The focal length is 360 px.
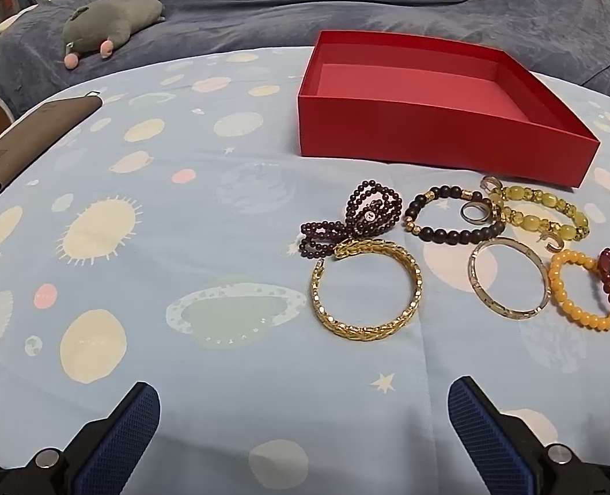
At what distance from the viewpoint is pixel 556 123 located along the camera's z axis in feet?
0.866

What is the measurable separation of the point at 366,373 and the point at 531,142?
209mm

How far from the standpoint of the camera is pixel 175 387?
0.150 metres

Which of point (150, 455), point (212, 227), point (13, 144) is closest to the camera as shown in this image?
point (150, 455)

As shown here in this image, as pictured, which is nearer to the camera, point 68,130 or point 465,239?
point 465,239

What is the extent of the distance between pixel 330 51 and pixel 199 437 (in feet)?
1.441

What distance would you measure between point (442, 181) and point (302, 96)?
0.380ft

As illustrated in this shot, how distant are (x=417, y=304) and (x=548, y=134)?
174 mm

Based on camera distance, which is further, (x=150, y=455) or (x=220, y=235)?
(x=220, y=235)

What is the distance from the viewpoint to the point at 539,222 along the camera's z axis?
0.678 ft

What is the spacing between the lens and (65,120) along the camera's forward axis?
0.362 metres

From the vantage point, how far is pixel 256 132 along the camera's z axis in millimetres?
298

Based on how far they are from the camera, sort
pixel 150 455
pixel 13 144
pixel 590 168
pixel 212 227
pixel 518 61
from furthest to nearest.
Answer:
1. pixel 518 61
2. pixel 13 144
3. pixel 590 168
4. pixel 212 227
5. pixel 150 455

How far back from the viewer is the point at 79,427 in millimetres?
133

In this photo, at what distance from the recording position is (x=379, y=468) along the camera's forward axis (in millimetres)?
121

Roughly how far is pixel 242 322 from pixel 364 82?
0.319 metres

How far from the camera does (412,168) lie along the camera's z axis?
25.2 centimetres

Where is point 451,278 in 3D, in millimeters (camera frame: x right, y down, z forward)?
(81, 16, 183)

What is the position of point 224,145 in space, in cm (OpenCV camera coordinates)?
(-6.8, -8.8, 28.9)

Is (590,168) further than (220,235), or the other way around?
(590,168)

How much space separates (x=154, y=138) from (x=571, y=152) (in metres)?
0.369

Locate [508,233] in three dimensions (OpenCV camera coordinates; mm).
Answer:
(136, -12, 210)

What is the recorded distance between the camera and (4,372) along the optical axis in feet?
0.491
